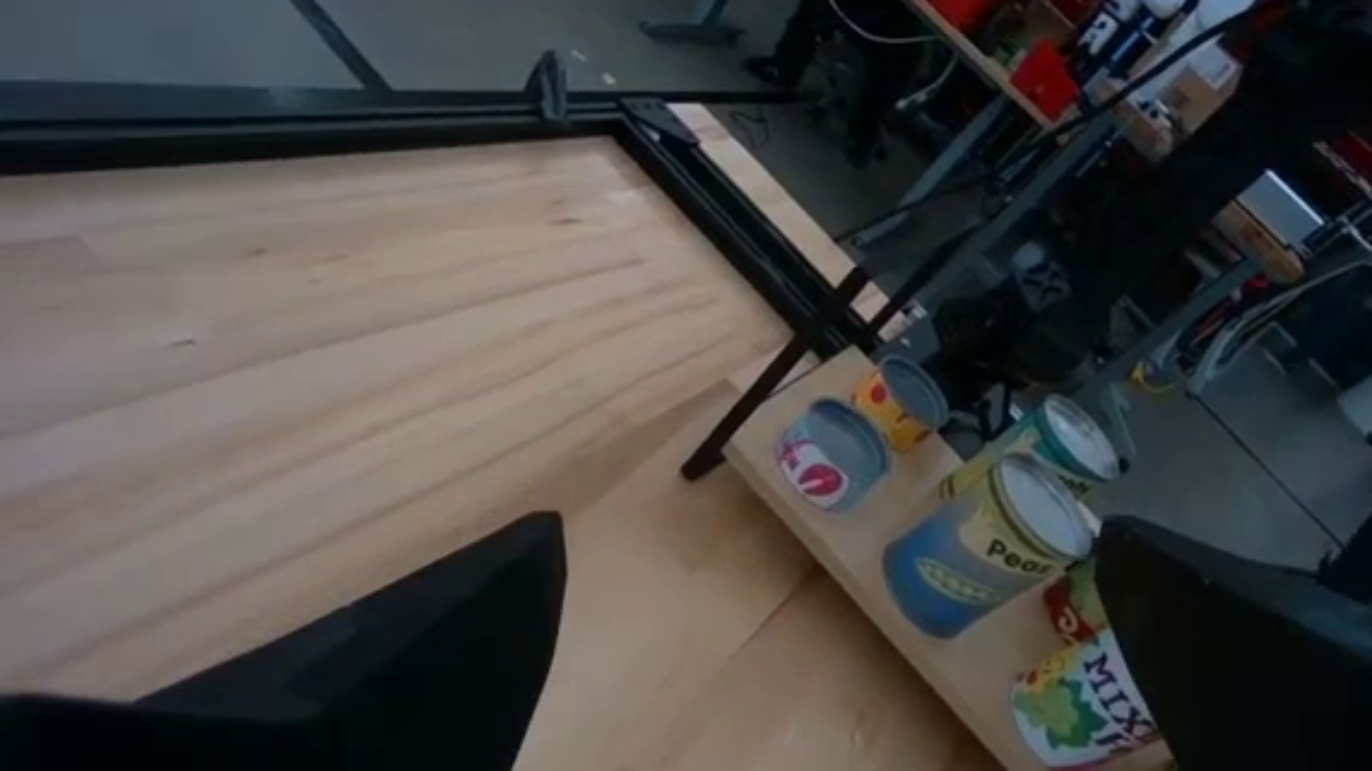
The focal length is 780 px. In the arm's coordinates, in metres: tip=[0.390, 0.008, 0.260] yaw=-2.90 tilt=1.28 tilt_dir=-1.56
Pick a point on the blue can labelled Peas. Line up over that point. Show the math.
Blue can labelled Peas: at (978, 550)
Spot straight below the gripper: below the picture
Gap right in the picture ≈ 0.224 m
Gap up in the picture ≈ 0.199 m
Picture right, in the arm's axes = (cos(yaw), sin(yaw)) = (cos(-2.90), sin(-2.90)) = (-0.971, -0.239)
Picture up, in the arm's axes = (-sin(yaw), cos(yaw)) = (0.239, -0.971)
Move = gap right × picture right + gap up × picture up = 0.224 × (-0.971, -0.239) + 0.199 × (0.239, -0.971) = (-0.170, -0.247) m
New position = tip + move = (0.390, 0.008) + (-0.170, -0.247) = (0.220, -0.239) m
Length of the move = √((-0.170)² + (-0.247)²) = 0.300 m
Lined up to begin with (within 0.02 m)? 0.300 ≥ 0.02, so no
